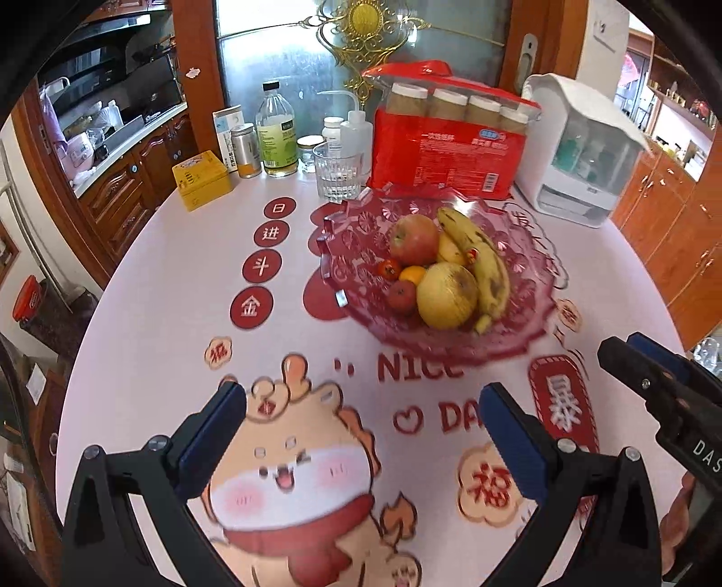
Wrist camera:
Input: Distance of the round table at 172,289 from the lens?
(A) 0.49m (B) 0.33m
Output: B
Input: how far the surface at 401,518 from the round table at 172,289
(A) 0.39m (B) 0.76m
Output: A
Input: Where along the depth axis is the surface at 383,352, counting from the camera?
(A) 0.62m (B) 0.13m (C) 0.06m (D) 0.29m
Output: D
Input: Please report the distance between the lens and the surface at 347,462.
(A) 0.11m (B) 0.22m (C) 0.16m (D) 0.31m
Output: B
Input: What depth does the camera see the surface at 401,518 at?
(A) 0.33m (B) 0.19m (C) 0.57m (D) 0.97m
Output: B
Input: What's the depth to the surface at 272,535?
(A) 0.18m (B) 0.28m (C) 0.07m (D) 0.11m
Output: A
